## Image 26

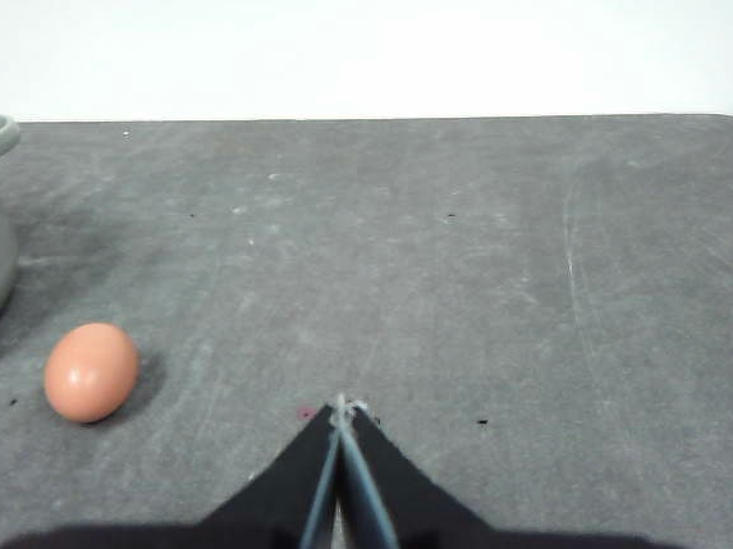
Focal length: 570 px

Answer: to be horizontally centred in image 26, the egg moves right.
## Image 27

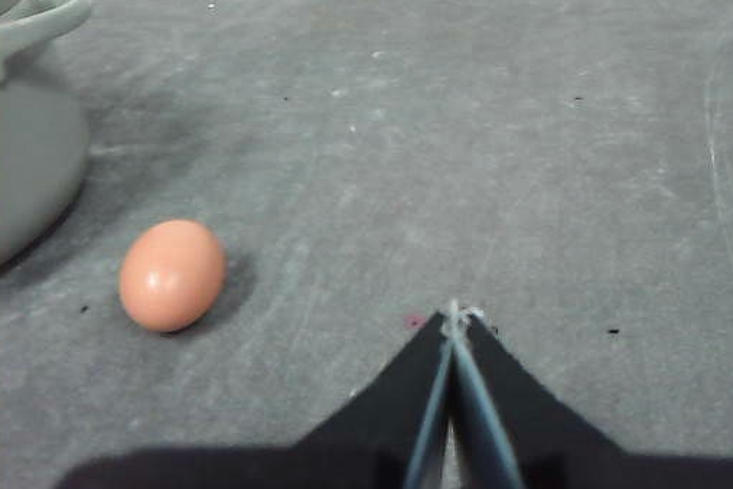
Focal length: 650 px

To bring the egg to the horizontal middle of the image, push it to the right.
